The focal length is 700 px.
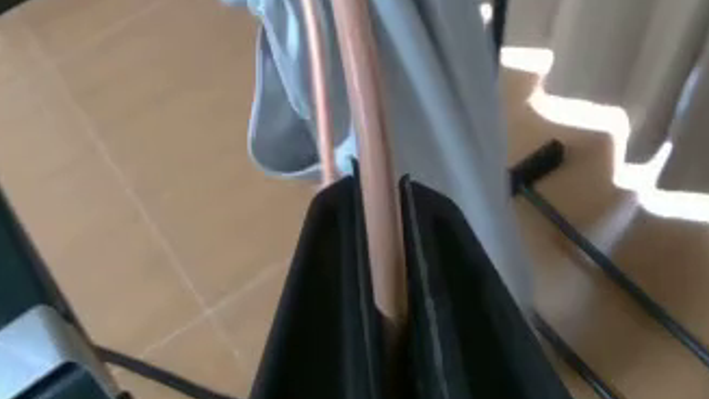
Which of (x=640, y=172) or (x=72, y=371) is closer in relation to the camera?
(x=72, y=371)

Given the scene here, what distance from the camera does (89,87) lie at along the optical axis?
168.8 cm

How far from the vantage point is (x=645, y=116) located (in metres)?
1.156

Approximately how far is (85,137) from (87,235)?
0.873 feet

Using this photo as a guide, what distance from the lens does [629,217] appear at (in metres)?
1.195

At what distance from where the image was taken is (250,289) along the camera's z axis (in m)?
1.329

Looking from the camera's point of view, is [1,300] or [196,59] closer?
[1,300]

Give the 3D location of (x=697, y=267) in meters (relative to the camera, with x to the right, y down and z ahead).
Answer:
(0.540, 0.109, 1.127)

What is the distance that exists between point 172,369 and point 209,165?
1.477ft

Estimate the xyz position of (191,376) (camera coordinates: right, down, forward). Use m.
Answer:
(-0.294, 0.320, 1.249)

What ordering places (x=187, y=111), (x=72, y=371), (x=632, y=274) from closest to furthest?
(x=72, y=371) < (x=632, y=274) < (x=187, y=111)

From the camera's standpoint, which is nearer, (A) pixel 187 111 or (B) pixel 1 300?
(B) pixel 1 300

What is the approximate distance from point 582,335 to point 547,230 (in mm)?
193

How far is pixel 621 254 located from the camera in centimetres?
116.1

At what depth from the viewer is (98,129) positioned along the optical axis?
1.614 m

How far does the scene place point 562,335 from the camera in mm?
1108

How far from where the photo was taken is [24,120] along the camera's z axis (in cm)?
166.9

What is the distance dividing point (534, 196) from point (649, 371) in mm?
344

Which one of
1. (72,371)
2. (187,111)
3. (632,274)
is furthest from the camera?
(187,111)

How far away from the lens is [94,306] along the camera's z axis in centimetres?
136.5

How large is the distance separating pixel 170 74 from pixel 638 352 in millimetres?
1169

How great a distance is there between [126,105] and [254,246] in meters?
0.522

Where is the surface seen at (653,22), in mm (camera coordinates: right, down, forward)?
(424, -250, 1028)
